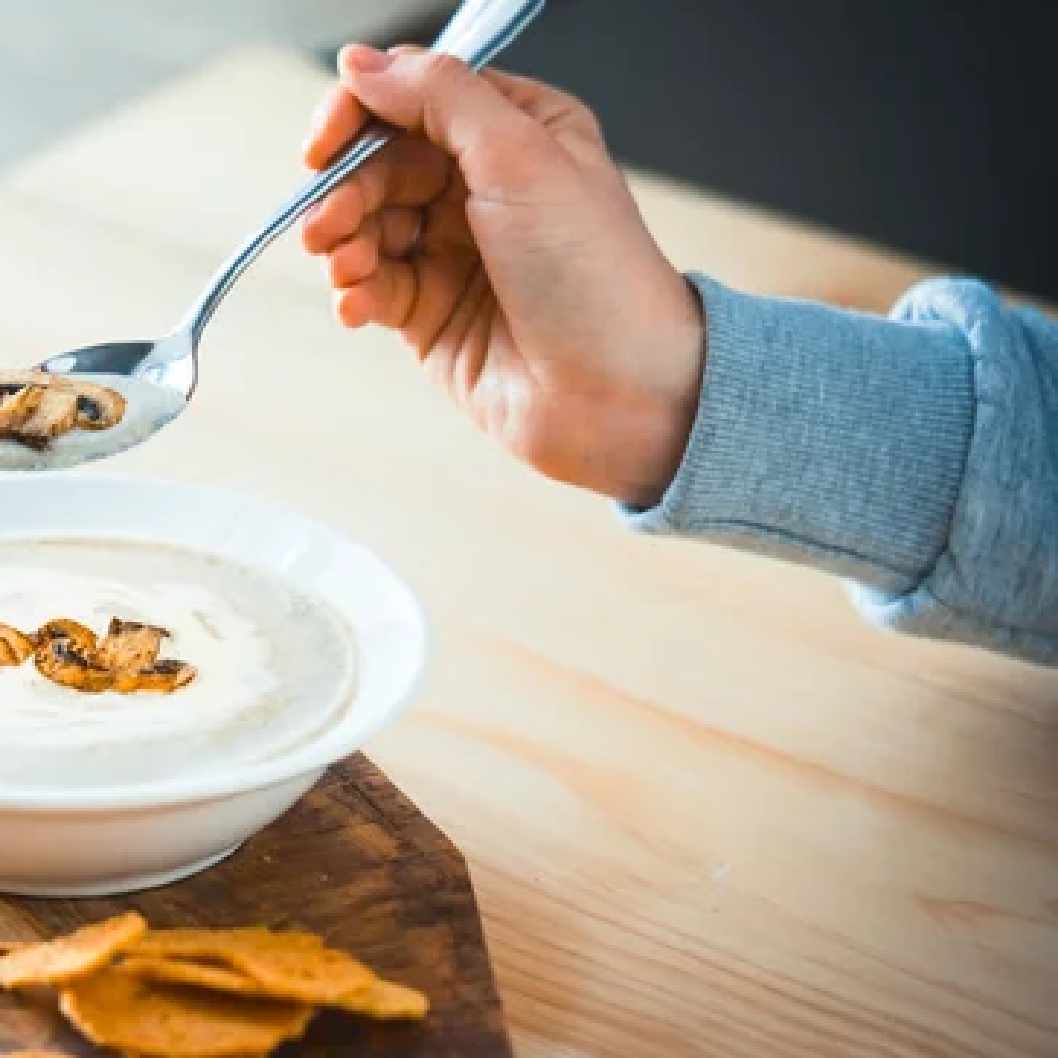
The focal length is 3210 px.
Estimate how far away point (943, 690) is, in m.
0.934
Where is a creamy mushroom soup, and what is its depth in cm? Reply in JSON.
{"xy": [39, 722], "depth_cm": 78.2}
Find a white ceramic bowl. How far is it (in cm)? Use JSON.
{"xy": [56, 818], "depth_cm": 73.8}
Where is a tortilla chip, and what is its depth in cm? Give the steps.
Location: (178, 1018)
Opposite edges: (59, 1007), (303, 1030)
Span in pixels = √((303 - 59)² + (1030 - 1007)²) = 245 px
True span ≈ 5.5 cm
Depth = focal length · true span / span in pixels = 3210 · 5.5 / 245 = 72.1 cm
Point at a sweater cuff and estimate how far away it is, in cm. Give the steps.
Location: (824, 437)
Opposite edges: (696, 422), (966, 454)
Span in pixels = √((966 - 696)² + (454 - 422)²) = 272 px
True span ≈ 7.7 cm
Depth = focal length · true span / span in pixels = 3210 · 7.7 / 272 = 90.9 cm
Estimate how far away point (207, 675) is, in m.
0.808
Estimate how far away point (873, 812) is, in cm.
87.0
